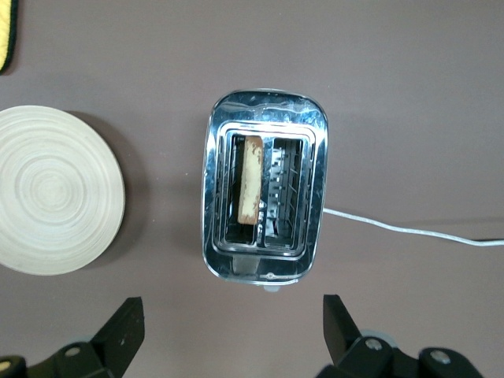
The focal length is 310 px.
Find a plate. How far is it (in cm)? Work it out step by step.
Position in the image: (61, 184)
Edge pixels: (62, 111), (62, 272)
Size in pixels = 272 − 111 = 161 px
True size ≈ 28.9 cm
Depth = focal length × true size ÷ size in pixels = 310 × 28.9 ÷ 161 = 55.6 cm
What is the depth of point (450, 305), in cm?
58.4
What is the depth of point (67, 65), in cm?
54.0
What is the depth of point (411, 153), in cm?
54.7
